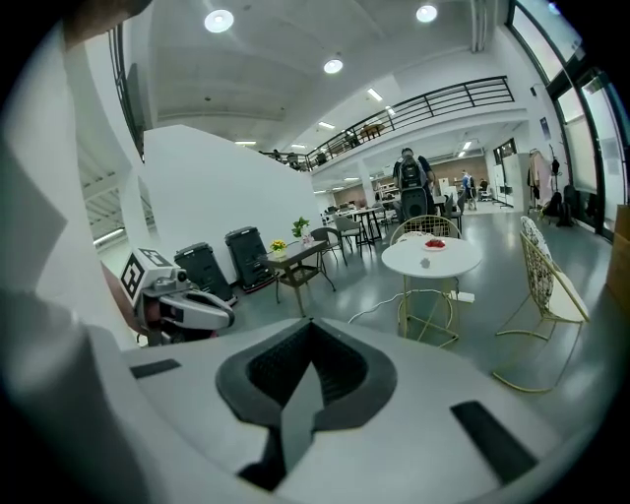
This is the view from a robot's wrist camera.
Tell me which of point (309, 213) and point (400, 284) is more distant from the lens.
point (309, 213)
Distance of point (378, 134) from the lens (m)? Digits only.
4.02
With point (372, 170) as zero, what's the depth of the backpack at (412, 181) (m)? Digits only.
-3.28
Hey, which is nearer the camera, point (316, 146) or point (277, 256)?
point (277, 256)
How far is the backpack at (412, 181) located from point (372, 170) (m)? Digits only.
3.95
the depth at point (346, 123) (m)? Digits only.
4.53
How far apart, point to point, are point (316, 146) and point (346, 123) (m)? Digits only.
1.62
